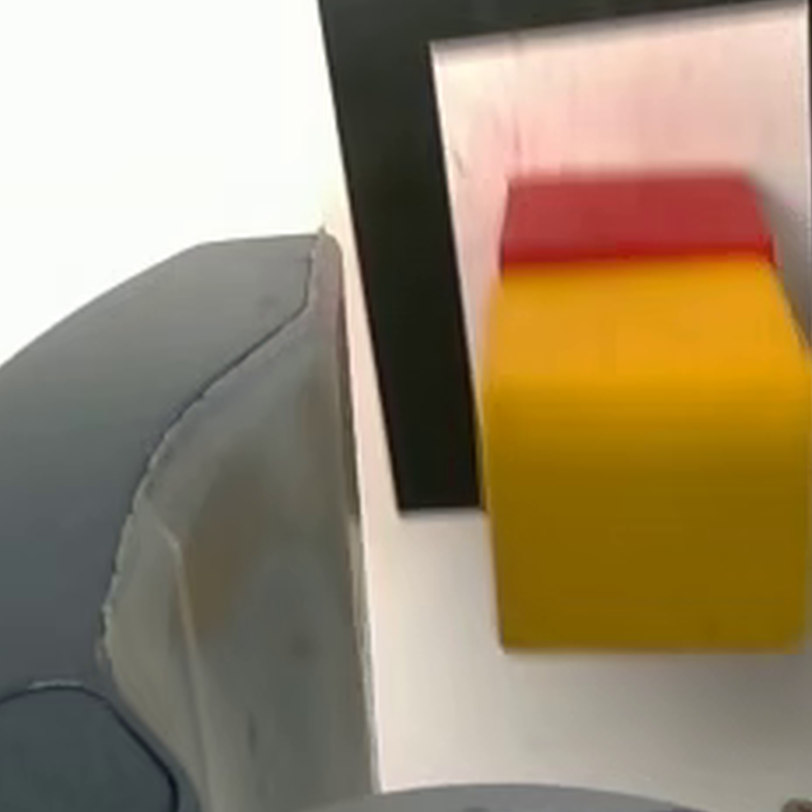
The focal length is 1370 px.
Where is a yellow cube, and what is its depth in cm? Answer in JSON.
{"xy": [652, 393], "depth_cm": 17.6}
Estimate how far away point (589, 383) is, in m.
0.178
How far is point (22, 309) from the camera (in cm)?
26.5
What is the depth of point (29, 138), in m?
0.250
